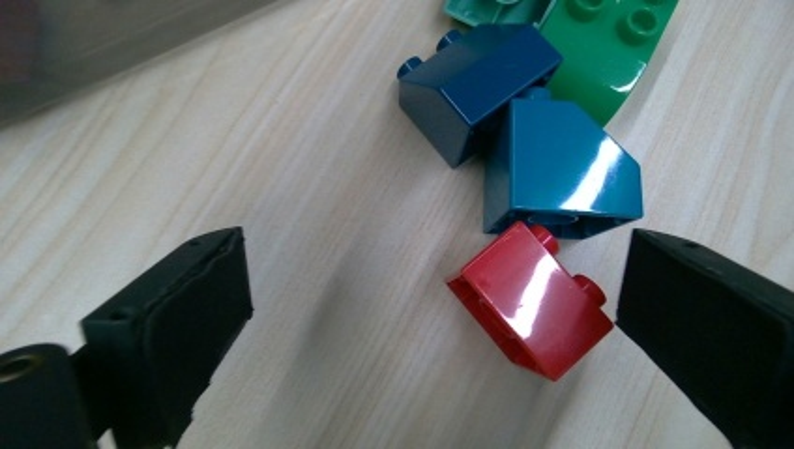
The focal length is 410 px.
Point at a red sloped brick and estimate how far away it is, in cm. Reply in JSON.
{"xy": [530, 302], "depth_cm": 9.2}
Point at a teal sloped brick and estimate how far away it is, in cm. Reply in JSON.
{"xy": [560, 169], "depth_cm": 9.8}
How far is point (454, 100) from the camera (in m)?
0.102
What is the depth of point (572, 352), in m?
0.090
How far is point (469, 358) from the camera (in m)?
0.120
